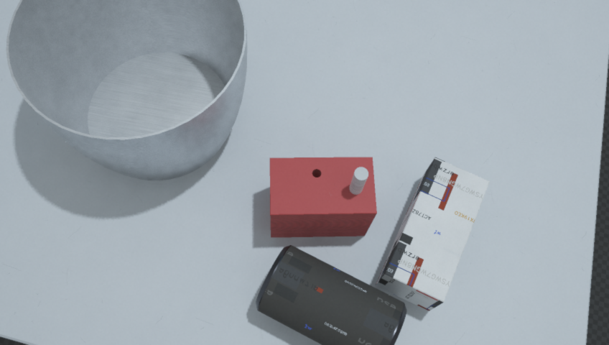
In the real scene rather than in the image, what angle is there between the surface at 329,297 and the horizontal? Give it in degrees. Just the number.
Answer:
2
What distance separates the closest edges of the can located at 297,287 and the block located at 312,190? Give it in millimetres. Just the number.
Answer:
18
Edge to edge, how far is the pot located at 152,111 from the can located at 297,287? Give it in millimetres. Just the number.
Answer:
114
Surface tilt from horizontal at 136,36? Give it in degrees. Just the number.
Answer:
76
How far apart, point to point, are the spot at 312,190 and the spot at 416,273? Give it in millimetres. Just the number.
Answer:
119
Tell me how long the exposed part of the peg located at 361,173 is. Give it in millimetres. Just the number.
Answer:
36
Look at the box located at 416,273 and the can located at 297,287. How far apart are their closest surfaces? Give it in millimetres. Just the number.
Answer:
11
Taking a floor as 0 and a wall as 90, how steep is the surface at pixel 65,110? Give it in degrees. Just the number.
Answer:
77
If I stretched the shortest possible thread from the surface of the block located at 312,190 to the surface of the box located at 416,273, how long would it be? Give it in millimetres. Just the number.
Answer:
29
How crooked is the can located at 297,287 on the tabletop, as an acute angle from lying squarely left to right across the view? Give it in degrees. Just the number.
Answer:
27
